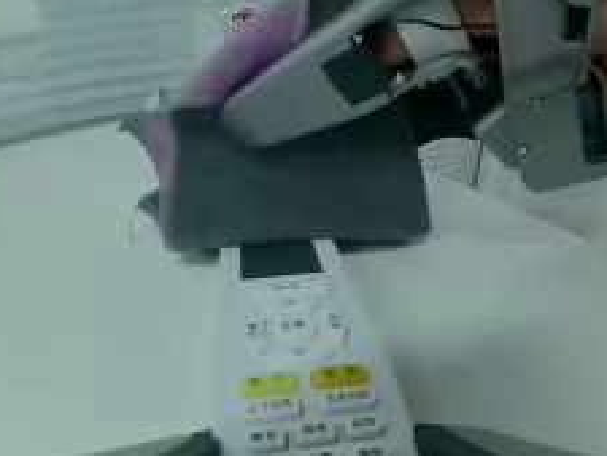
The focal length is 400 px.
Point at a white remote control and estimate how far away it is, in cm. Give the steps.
Location: (319, 416)
Opposite edges: (217, 400), (397, 380)
Span in pixels = √((397 − 217)² + (400 − 380)²) = 181 px
Real span ≈ 4.6 cm
Distance from the camera = focal length × real span ÷ span in pixels = 400 × 4.6 ÷ 181 = 10.2 cm
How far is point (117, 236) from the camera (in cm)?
22.5
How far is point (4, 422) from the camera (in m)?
0.113
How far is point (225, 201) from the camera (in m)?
0.180
